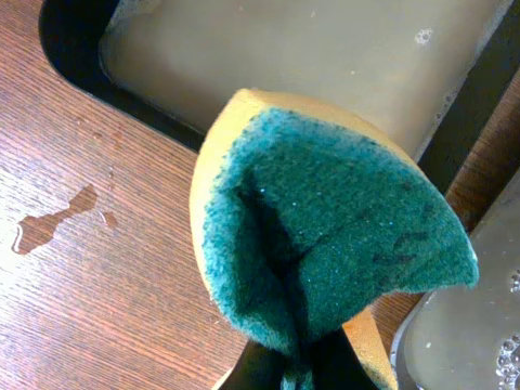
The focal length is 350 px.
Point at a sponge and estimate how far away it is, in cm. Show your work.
Pixel: (326, 228)
Endpoints: (204, 279), (408, 156)
Span in the image = sqrt((408 - 204)^2 + (279 - 156)^2) = 238 px
Real span: about 4.7 cm
Depth = focal length * real span / span in the image = 350 * 4.7 / 238 = 6.9 cm
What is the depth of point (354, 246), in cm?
7.2
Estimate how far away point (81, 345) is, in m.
0.200
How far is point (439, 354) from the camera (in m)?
0.214
